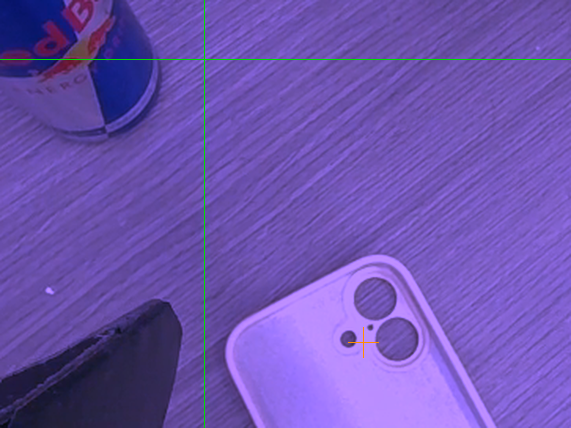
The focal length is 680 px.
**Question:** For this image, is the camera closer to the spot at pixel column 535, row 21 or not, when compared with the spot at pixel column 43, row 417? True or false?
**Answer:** False.

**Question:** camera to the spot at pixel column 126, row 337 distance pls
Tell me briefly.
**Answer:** 12.5 centimeters or so.

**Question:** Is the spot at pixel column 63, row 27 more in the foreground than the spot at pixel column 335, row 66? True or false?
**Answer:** True.

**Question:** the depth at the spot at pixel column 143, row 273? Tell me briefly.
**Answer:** Around 27.3 centimeters.

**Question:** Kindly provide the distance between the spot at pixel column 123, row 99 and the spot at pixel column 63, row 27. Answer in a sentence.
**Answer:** I get 5.3 centimeters.

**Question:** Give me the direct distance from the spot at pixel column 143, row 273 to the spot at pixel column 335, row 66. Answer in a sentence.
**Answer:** I'd say 11.3 centimeters.

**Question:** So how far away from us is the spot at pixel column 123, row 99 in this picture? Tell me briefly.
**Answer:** 26.0 centimeters, roughly.

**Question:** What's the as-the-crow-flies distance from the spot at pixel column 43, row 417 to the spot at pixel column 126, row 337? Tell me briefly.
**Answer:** Around 3.2 centimeters.

